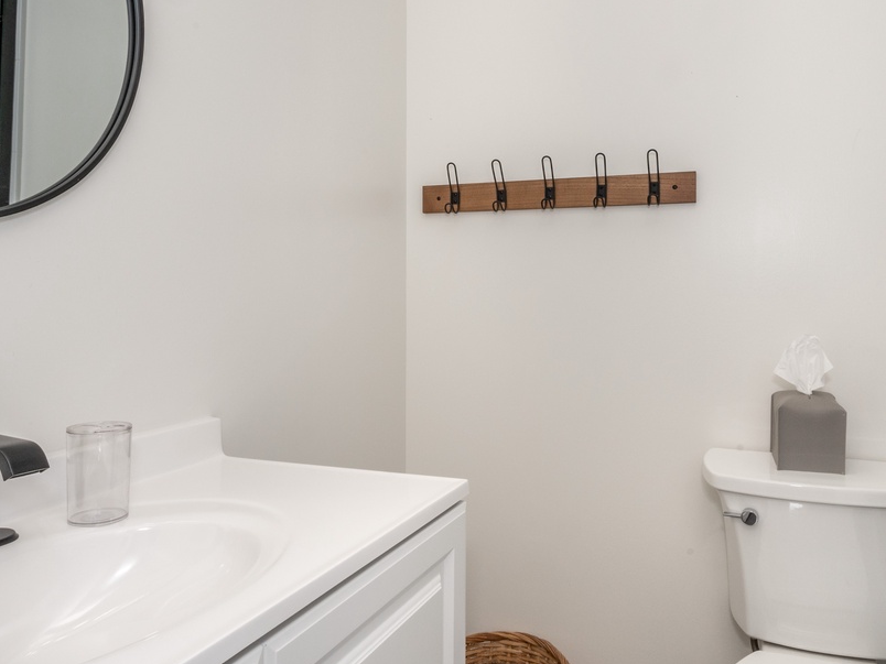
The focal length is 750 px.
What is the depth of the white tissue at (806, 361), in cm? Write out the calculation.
Endpoints: (816, 336), (784, 381)
Real span ≈ 11.6 cm
Apparent span = √((816 - 784)² + (381 - 336)²) = 55 px
Depth = focal length · real span / apparent span = 750 · 11.6 / 55 = 158.2 cm
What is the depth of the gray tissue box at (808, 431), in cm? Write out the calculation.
Endpoints: (819, 389), (819, 472)
Real span ≈ 16.7 cm
Apparent span = 472 - 389 = 83 px
Depth = focal length · real span / apparent span = 750 · 16.7 / 83 = 150.9 cm
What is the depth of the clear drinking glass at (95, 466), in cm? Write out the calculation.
Endpoints: (99, 422), (97, 524)
Real span ≈ 12.9 cm
Apparent span = √((99 - 97)² + (524 - 422)²) = 102 px
Depth = focal length · real span / apparent span = 750 · 12.9 / 102 = 94.9 cm
